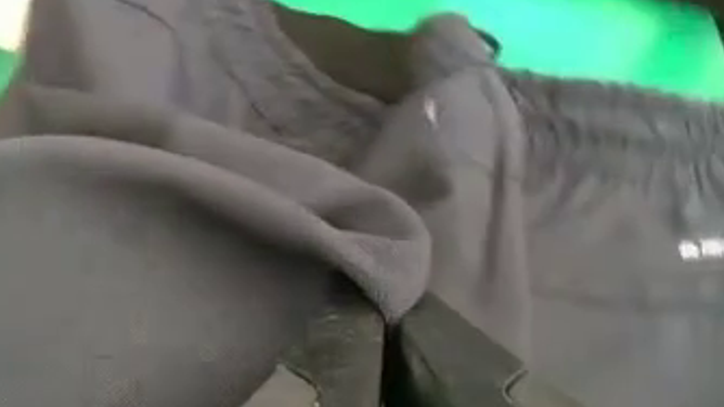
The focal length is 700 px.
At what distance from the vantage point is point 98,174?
139 millimetres

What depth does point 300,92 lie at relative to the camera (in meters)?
0.313

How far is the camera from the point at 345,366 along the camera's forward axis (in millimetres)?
75

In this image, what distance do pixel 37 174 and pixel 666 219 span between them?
301 mm

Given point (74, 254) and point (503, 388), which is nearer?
point (503, 388)

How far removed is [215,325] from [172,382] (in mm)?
15

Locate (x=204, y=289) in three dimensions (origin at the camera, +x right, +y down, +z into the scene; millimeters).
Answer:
(-31, 17, 138)

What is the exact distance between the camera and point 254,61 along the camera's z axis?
12.00 inches

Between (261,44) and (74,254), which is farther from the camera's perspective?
(261,44)

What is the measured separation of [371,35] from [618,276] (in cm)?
16.3

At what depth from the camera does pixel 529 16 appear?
1.476 ft

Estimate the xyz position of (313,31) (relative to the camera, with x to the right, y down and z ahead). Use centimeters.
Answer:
(-2.5, -8.7, 35.0)

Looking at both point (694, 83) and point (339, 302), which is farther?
point (694, 83)

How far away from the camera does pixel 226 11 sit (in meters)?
0.297

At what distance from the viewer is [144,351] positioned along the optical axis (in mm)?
140

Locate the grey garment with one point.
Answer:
(365, 258)

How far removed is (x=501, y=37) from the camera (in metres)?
0.429

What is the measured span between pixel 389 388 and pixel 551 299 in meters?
0.237
